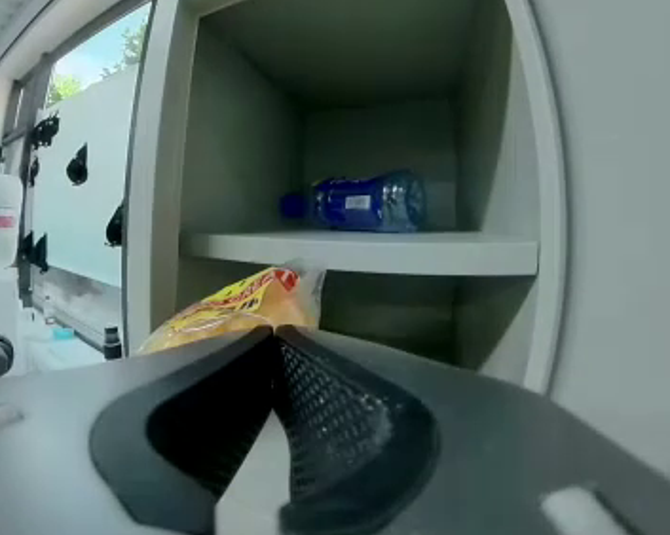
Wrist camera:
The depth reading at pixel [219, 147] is 28.0 centimetres.
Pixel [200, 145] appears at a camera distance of 25.1 centimetres.
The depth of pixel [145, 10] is 96.8 centimetres.
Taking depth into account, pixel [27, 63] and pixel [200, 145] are 328.5 centimetres apart.
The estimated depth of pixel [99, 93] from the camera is 112.8 centimetres.
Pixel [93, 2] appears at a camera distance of 89.9 centimetres.
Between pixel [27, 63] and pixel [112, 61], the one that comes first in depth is pixel [112, 61].
